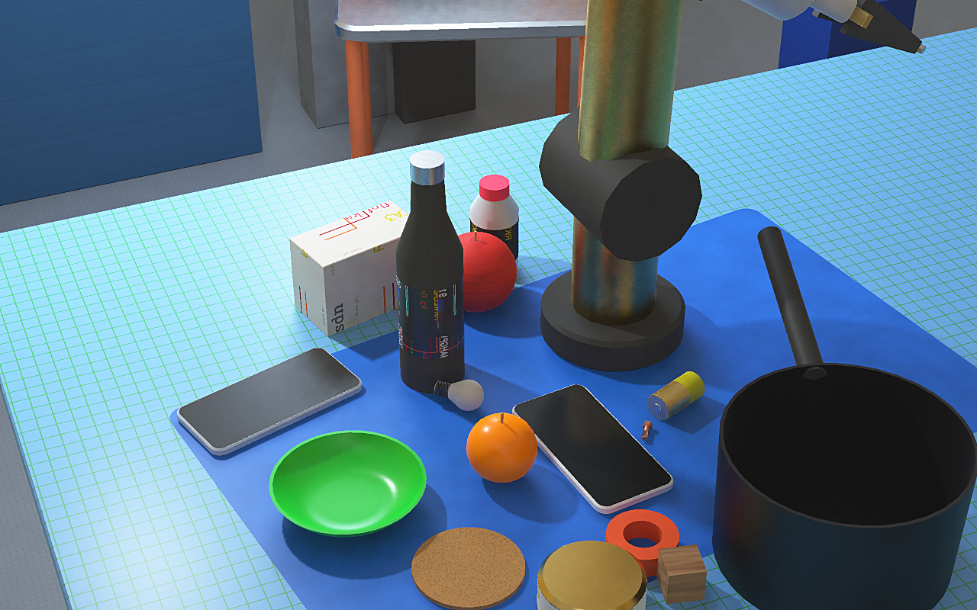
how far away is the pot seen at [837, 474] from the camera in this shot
145 centimeters.

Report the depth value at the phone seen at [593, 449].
147 centimeters.

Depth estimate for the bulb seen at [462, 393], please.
151 centimeters.

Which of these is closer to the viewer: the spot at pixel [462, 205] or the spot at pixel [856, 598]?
The spot at pixel [856, 598].

